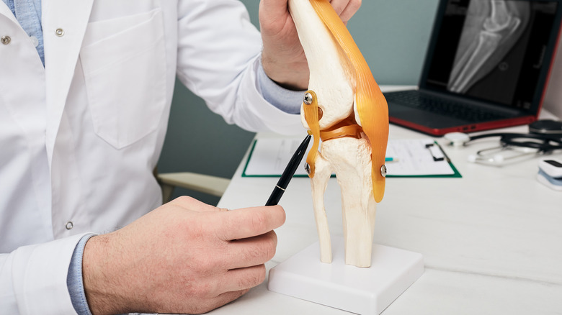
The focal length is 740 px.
the blue shirt cuff @ (279,93) observed depth: 97 cm
the laptop keyboard @ (442,106) distance from the yellow tendon @ (313,131): 58 cm
the yellow tendon @ (313,131) camera distance: 75 cm
deeper of the black pen @ (288,172) and the laptop keyboard @ (442,106): the laptop keyboard
the clipboard @ (398,167) depth from viewpoint: 100 cm
less depth (the spot at pixel (402,32) vs the lab coat pocket @ (126,75)): the lab coat pocket @ (126,75)
the spot at pixel (482,265) z-depth: 77 cm
